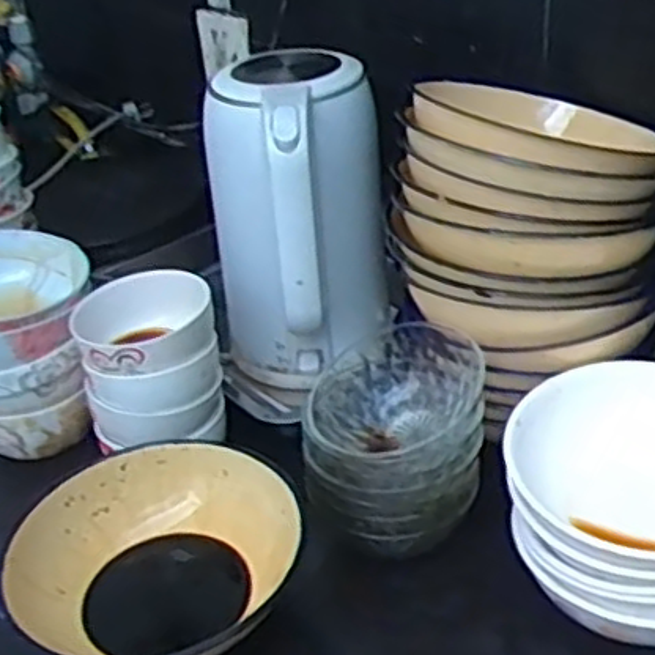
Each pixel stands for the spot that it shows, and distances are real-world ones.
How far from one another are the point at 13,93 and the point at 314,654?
89.5 cm

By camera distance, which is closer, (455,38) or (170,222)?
(455,38)

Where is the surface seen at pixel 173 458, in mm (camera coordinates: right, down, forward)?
(-112, 96, 684)

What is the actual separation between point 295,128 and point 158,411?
232mm

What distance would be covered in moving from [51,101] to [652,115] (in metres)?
0.90

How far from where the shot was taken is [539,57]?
2.472 ft

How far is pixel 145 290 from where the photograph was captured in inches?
29.49

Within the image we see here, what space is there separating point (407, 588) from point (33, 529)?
0.25 meters

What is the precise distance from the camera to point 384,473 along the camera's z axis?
610 millimetres

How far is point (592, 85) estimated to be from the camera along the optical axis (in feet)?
2.39

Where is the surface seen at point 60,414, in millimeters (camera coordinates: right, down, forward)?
(-213, 70, 752)

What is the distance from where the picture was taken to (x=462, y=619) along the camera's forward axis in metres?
0.63

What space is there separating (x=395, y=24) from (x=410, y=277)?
10.97 inches

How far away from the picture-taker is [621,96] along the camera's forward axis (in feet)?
2.34

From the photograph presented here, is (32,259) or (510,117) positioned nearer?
(510,117)

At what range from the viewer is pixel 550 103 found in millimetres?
695

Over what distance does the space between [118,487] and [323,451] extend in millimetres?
157

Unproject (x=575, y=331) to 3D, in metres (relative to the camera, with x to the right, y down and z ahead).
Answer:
(0.171, 0.003, 0.650)

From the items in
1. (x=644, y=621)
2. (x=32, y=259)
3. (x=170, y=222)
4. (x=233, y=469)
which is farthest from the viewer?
(x=170, y=222)

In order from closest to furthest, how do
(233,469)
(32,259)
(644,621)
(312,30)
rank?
(644,621)
(233,469)
(32,259)
(312,30)

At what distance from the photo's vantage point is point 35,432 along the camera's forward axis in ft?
2.46

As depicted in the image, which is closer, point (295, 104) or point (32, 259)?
point (295, 104)

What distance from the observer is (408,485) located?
0.60 meters
